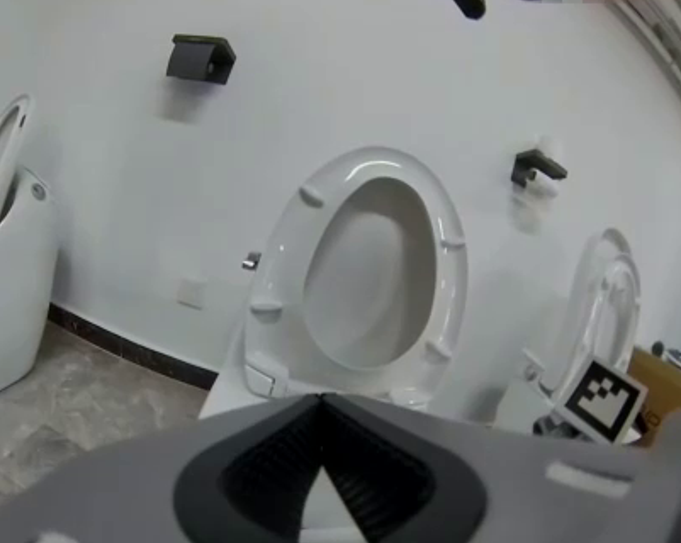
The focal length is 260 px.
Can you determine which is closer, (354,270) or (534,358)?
(354,270)

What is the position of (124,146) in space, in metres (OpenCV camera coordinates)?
(-0.693, -0.417, 0.617)

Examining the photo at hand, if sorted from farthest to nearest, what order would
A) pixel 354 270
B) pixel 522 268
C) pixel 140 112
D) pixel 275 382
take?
pixel 522 268
pixel 140 112
pixel 354 270
pixel 275 382

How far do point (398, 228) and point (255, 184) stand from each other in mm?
447

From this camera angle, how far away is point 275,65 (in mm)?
626

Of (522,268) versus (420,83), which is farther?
(522,268)

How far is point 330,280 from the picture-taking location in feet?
1.435

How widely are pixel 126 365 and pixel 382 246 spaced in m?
0.969

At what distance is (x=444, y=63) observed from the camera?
0.669 metres

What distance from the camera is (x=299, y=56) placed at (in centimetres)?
62.7

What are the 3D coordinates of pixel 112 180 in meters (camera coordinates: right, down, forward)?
(-0.746, -0.309, 0.632)

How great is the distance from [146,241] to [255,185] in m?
0.404

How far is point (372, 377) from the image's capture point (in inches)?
15.49

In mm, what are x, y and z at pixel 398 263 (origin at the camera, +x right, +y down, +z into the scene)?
(104, -14, 460)

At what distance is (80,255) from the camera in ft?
2.175

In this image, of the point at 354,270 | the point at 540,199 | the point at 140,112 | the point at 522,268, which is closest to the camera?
the point at 354,270

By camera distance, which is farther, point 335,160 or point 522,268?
point 522,268

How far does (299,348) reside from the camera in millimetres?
378

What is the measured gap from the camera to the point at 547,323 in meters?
0.881

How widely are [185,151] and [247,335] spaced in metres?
0.629

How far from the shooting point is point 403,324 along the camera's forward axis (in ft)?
1.449

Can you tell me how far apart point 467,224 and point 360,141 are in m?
0.417

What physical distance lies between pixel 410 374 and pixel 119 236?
93.3 centimetres
